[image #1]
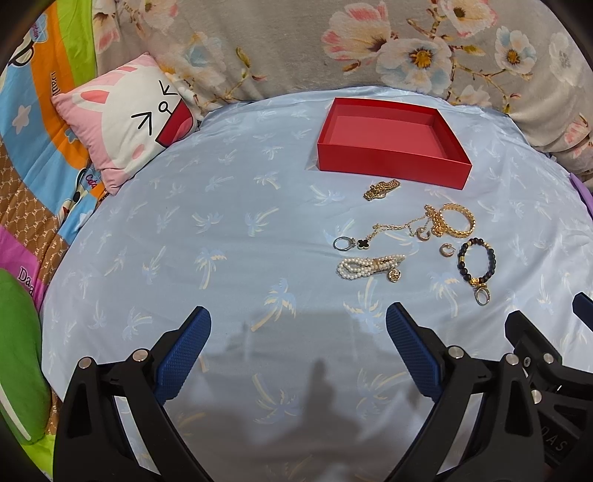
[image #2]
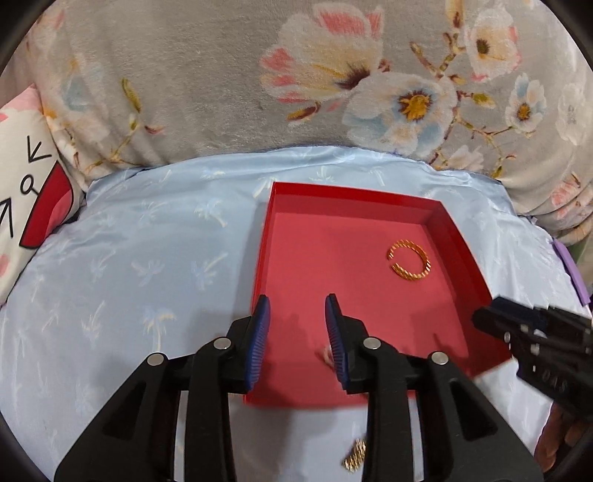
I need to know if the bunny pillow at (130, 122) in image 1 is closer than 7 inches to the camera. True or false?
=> False
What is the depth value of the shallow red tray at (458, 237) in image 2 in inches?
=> Maybe 9.5 inches.
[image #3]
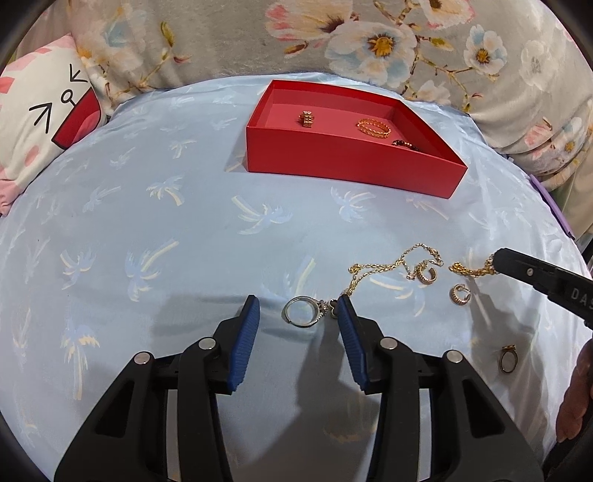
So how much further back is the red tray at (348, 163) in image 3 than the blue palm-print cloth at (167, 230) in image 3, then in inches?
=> Approximately 2.0 inches.
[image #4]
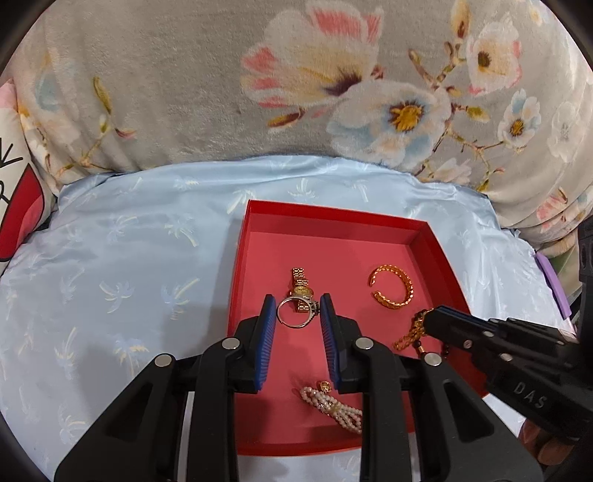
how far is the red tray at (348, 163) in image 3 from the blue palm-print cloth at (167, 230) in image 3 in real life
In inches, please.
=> My estimate is 6.8 inches.
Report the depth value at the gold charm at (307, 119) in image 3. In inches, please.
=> The camera is 11.7 inches from the gold charm at (307, 119) in image 3.
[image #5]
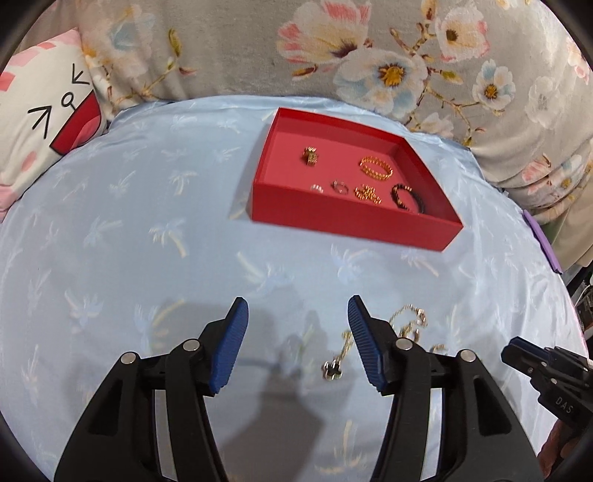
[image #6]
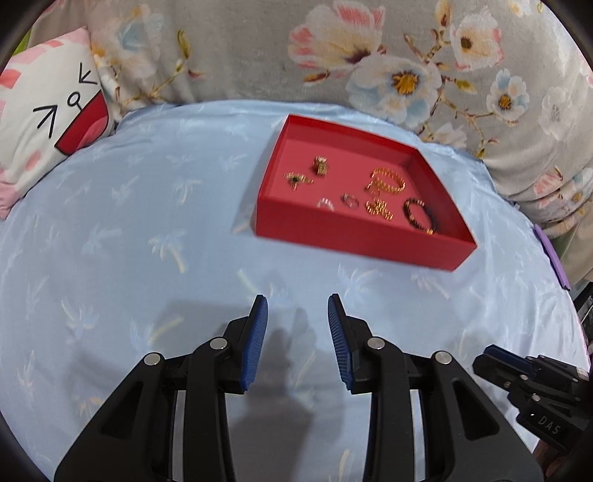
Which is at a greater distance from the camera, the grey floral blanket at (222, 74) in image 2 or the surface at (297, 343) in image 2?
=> I'd go with the grey floral blanket at (222, 74) in image 2.
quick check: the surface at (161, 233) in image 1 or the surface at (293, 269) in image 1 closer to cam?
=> The surface at (293, 269) in image 1 is nearer the lens.
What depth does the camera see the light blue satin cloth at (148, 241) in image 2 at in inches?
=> Estimated at 9.8 inches.
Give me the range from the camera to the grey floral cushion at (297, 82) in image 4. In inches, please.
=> About 10.1 inches from the camera.
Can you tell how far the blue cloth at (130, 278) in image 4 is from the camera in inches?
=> Approximately 8.0 inches.
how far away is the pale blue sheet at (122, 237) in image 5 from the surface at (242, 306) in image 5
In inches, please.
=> My estimate is 6.5 inches.
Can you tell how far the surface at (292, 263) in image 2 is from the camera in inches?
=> 9.9 inches or so.
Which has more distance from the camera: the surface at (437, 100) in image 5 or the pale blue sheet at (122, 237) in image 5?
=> That's the surface at (437, 100) in image 5.
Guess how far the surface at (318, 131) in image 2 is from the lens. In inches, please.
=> Roughly 14.3 inches.
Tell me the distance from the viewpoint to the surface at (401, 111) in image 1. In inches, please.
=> Maybe 16.6 inches.
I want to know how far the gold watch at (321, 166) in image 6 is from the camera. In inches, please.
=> About 12.0 inches from the camera.
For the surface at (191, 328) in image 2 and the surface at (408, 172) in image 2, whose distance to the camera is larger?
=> The more distant is the surface at (408, 172) in image 2.
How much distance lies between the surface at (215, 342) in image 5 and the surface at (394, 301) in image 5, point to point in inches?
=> Straight line: 6.7 inches.
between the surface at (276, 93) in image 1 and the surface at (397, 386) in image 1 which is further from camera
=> The surface at (276, 93) in image 1 is the farther one.
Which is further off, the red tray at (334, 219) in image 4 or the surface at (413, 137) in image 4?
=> Probably the surface at (413, 137) in image 4.
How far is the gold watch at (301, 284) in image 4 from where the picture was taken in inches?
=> 9.1 inches.
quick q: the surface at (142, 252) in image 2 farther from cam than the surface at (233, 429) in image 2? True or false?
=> True
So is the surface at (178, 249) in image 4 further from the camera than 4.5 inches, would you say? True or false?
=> True
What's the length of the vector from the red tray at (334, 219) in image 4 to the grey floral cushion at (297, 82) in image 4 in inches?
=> About 7.7 inches apart.
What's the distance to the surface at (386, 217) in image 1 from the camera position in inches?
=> Around 10.7 inches.
